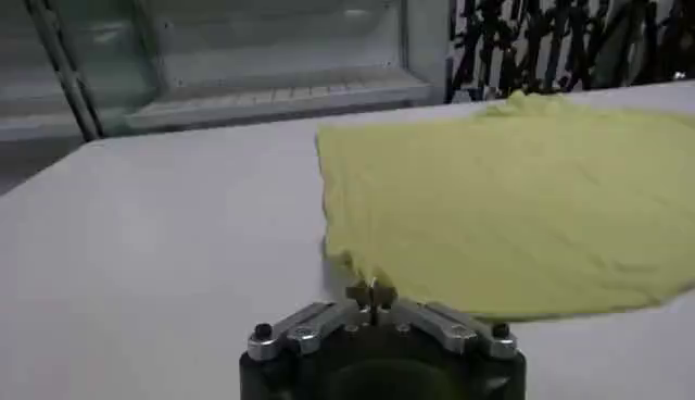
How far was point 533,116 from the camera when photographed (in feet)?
1.862

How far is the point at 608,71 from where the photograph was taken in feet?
4.452

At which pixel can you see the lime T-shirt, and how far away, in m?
[510,205], 0.341 m

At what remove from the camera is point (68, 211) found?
39.6 centimetres

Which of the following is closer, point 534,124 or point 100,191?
point 100,191

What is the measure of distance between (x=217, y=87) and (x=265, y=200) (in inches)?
39.41

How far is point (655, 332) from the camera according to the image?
0.210 metres

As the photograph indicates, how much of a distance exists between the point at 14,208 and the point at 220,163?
0.233m

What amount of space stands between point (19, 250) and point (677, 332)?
51.6cm

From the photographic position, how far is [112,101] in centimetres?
98.6

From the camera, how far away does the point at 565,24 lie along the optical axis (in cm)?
119.1

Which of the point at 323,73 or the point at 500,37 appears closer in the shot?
the point at 500,37

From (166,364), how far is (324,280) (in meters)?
0.113

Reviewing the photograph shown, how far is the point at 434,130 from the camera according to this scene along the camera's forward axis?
536 millimetres

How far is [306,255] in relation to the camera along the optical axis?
11.64 inches

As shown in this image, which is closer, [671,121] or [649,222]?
[649,222]

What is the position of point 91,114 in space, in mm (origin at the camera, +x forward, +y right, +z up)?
(902, -652, 228)

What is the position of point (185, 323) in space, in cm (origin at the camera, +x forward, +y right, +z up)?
(24.0, -11.0, -8.0)
